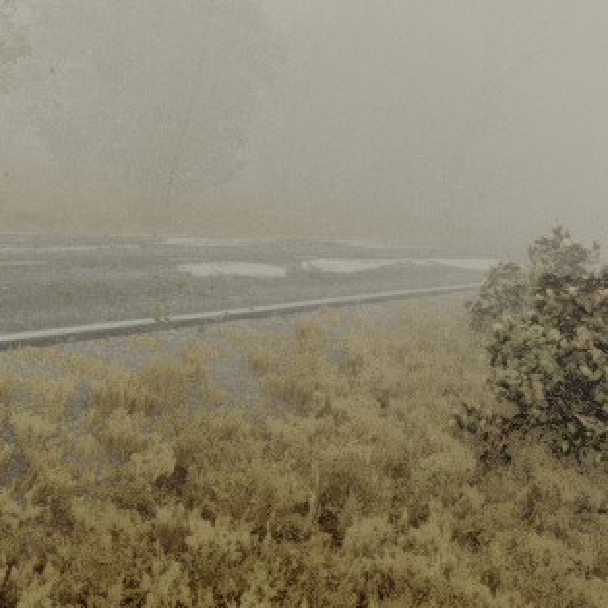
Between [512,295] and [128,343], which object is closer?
[128,343]

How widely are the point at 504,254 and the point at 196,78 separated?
695 inches

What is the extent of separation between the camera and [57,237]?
53.4 feet

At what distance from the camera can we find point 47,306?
10.5 m

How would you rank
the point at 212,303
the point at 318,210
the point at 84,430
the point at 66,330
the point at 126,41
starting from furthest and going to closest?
the point at 318,210 > the point at 126,41 > the point at 212,303 > the point at 66,330 > the point at 84,430

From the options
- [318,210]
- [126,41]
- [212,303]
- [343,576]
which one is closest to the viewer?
[343,576]

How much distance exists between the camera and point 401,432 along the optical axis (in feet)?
28.1

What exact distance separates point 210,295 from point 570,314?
741cm

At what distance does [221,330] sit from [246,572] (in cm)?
677

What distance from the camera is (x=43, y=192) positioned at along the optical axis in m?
24.3

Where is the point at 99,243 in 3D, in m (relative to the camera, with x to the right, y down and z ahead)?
(-5.56, -1.69, 16.32)

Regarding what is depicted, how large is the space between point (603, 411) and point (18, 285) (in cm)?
935

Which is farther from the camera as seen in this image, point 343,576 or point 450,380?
point 450,380

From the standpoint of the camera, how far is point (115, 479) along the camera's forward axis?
6.63 metres

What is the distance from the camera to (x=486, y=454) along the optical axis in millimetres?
8058

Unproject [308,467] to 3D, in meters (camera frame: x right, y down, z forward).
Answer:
(0.01, 1.76, 7.54)

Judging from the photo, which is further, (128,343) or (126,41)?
(126,41)

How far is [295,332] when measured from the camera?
486 inches

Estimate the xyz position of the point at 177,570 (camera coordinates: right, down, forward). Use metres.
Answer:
(-1.02, 2.02, 5.25)
